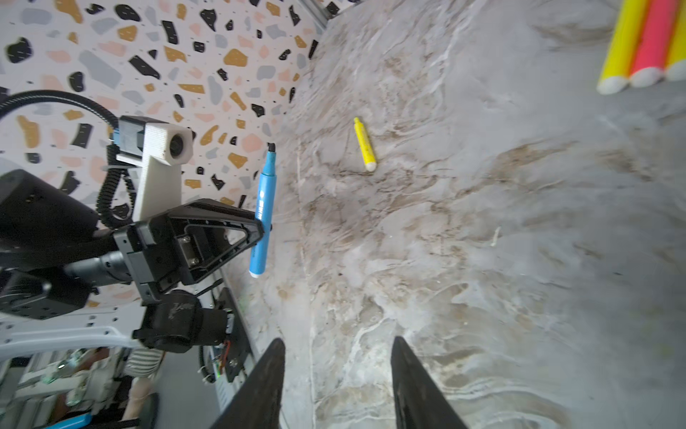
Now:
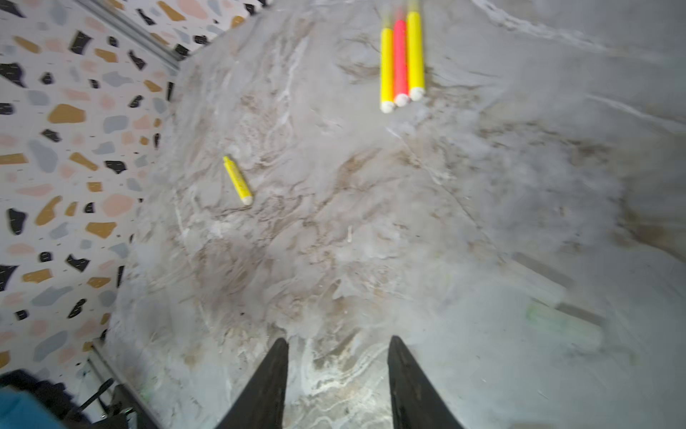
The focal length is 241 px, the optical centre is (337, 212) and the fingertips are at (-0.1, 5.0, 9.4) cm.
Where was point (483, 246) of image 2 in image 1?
out of view
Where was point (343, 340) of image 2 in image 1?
[454, 352]
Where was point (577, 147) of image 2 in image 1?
out of view
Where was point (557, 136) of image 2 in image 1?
out of view
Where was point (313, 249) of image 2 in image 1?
[438, 239]
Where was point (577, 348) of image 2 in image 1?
out of view
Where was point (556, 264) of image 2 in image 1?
out of view
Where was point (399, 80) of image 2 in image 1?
[649, 48]
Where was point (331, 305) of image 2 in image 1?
[447, 308]
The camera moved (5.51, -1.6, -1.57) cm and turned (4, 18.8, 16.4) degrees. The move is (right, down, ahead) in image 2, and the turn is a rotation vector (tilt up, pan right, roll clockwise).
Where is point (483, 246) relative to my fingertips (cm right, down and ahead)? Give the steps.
In image 1: out of view, so can't triangulate
Depth ≈ 19.7 cm
Right of the camera = (x - centre x) × depth / focal length = (483 - 337) × 19.7 / 241 = 11.9 cm
Down from the camera = (y - centre y) × depth / focal length = (246 - 212) × 19.7 / 241 = 2.8 cm
Offset = (right, down, depth) - fingertips = (11.9, 2.8, 19.7) - (-0.1, 5.0, 9.4) = (12.0, -2.2, 10.3) cm
If I closed now, would that point be between the fingertips? no
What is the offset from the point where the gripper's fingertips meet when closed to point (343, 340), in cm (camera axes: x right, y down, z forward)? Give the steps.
In image 1: (454, 352)
Lens distortion: small
Without the rotation = (454, 352) rotated by (-4, -18.8, -16.4) degrees = (403, 331)
Shift in x = 403 - 343 = 60 px
Pixels from centre = 403 - 337 = 66 px
Depth = (focal length × move right - pixels from centre × move ahead) / shift = (241 × 5.51 - 66 × (-1.57)) / 60 = (1327.91 - (-103.62)) / 60 = 1431.53 / 60 = 23.9 cm
Right of the camera ≈ 0.6 cm
Down from the camera ≈ 11.9 cm
Offset = (right, down, depth) - fingertips = (0.6, 11.9, 23.9) - (-0.1, 5.0, 9.4) = (0.7, 6.9, 14.5) cm
If I closed now, would that point be between the fingertips? no
